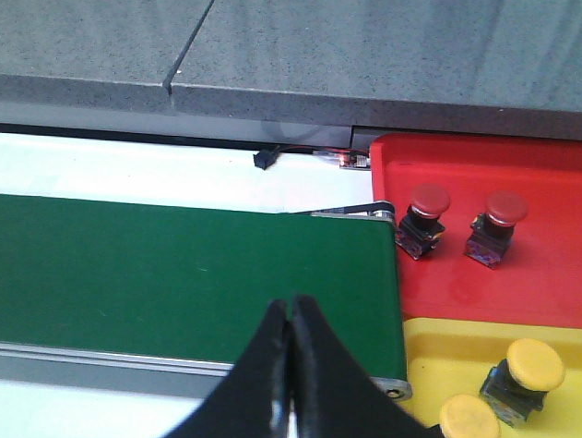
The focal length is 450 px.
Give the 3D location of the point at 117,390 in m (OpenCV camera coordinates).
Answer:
(-0.146, 0.144, 0.389)

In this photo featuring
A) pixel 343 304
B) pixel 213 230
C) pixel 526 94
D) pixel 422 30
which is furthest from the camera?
pixel 422 30

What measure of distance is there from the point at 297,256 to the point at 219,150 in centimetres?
25.8

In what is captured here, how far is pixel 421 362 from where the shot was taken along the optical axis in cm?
40.1

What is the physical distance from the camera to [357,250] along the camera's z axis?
0.398 m

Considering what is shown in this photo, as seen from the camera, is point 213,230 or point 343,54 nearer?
point 213,230

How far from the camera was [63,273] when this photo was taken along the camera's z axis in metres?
0.381

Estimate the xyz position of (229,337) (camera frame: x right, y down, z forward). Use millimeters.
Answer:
(-46, 89, 343)

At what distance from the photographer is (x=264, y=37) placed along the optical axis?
1.997 ft

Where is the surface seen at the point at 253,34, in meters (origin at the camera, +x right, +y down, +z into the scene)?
(-0.051, -0.249, 0.613)

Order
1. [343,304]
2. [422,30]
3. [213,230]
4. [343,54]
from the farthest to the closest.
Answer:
1. [422,30]
2. [343,54]
3. [213,230]
4. [343,304]

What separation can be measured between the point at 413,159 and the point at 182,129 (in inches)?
11.86

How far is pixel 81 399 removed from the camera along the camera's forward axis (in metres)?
0.383

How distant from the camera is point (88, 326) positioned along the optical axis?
348 mm

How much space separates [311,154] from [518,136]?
0.248 meters

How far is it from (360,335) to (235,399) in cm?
28.6

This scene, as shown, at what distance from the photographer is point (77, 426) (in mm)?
369

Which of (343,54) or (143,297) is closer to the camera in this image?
(143,297)

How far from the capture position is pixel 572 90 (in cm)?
52.8

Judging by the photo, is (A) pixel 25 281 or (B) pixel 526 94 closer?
(A) pixel 25 281

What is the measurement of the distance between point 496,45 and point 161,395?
0.574 meters

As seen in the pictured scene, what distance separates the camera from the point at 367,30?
0.624m

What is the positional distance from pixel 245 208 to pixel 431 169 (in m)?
0.237
